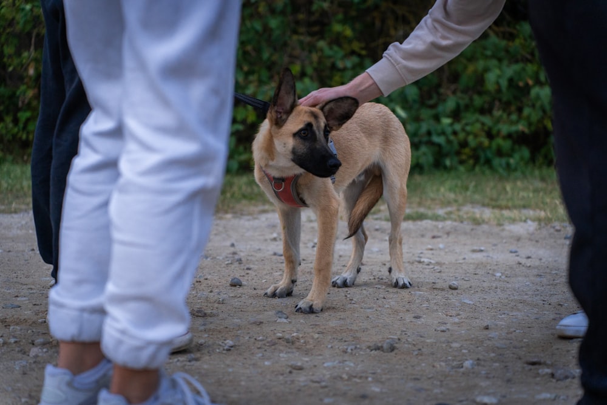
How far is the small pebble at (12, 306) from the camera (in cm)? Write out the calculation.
Edges: (2, 306), (20, 306)
Physical size ≈ 8.1 cm
Size in pixels = 20 − 2 = 18 px
Focal length ≈ 670 px
Distance = focal length × physical size / size in pixels = 670 × 8.1 / 18 = 301.5 cm
